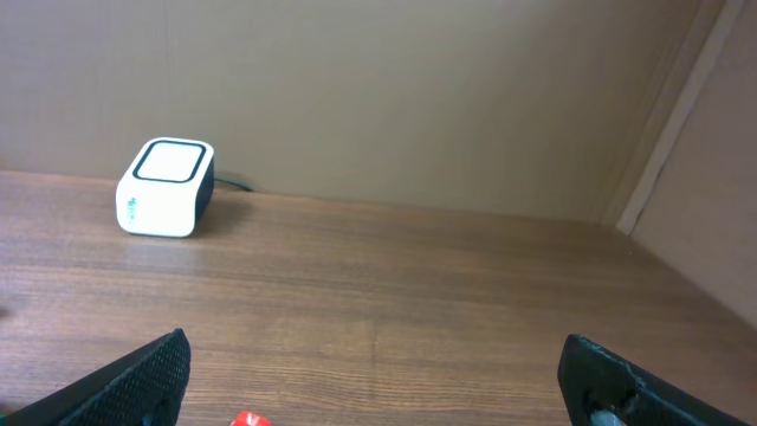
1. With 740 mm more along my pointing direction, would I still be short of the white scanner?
nope
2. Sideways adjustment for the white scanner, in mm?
About 248 mm to the left.
